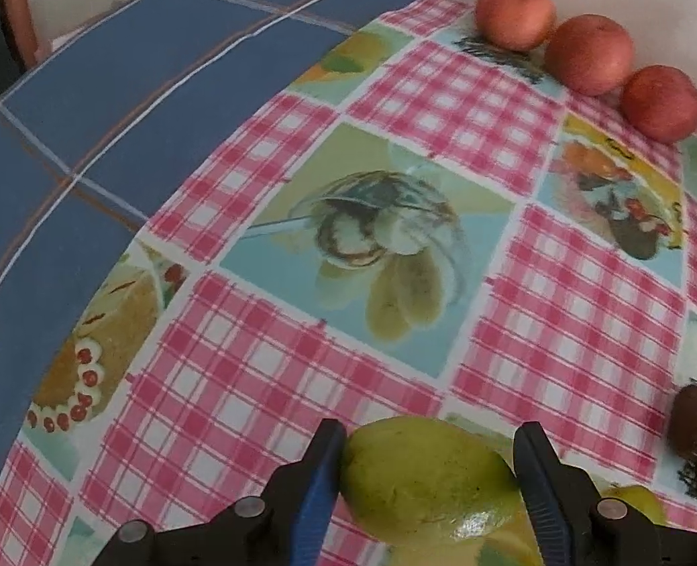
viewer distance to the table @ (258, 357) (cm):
17.2
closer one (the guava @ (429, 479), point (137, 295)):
guava @ (429, 479)
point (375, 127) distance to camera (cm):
23.8
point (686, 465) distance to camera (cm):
15.3
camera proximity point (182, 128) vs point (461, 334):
point (461, 334)
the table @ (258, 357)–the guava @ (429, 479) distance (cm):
10.4
